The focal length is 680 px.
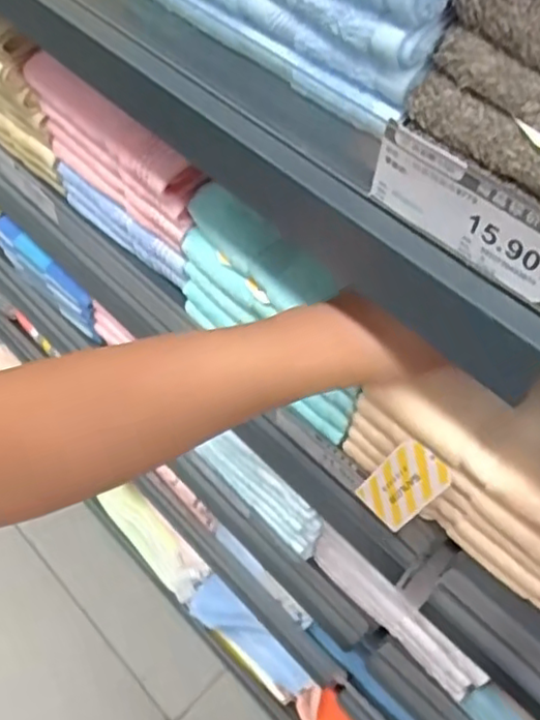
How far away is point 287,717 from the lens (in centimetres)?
126.1

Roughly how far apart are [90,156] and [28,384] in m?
0.296

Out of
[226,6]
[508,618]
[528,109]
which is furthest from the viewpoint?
[508,618]

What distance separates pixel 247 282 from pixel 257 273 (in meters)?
0.016

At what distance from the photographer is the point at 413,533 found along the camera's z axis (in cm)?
49.7

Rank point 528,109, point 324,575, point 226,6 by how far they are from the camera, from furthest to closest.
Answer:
point 324,575
point 226,6
point 528,109

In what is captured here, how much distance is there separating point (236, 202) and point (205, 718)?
1266mm

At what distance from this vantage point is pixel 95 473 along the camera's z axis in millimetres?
362

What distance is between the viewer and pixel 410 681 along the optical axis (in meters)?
0.719

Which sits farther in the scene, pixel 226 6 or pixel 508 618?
pixel 508 618

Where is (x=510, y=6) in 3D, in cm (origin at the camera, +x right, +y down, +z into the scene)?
(8.6, -12.7, 24.6)

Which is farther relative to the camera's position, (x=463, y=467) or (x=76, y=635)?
(x=76, y=635)

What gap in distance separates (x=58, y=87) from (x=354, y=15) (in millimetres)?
327

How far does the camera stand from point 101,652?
1.502 m

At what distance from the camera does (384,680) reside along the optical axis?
0.747 meters

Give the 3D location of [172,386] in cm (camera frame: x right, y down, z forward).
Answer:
(-5.2, 1.4, 35.8)

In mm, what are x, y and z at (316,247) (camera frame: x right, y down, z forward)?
(31, -76, 465)

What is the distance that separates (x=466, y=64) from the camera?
0.877 feet

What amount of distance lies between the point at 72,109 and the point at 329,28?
0.298 m

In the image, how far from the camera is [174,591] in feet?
4.196

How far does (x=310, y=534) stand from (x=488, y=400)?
34.5cm

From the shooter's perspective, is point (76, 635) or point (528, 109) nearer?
point (528, 109)

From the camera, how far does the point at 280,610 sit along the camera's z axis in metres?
1.011
